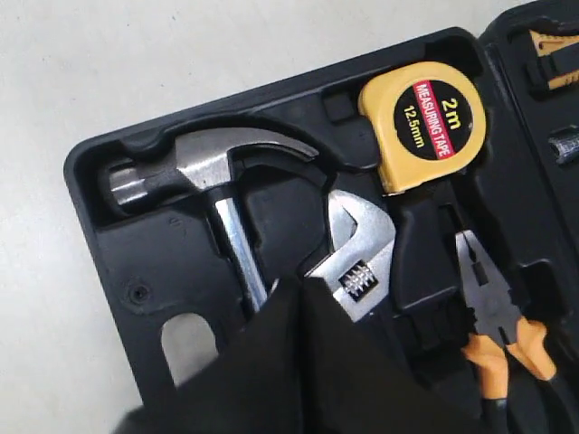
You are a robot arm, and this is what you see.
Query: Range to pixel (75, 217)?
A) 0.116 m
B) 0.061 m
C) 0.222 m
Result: C
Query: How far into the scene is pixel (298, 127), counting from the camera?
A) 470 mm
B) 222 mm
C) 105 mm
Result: B
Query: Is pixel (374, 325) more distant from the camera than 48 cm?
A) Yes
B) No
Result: B
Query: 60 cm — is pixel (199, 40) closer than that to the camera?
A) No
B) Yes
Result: B
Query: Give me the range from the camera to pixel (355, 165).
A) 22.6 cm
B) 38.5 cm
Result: A
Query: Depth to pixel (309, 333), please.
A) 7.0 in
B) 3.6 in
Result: B
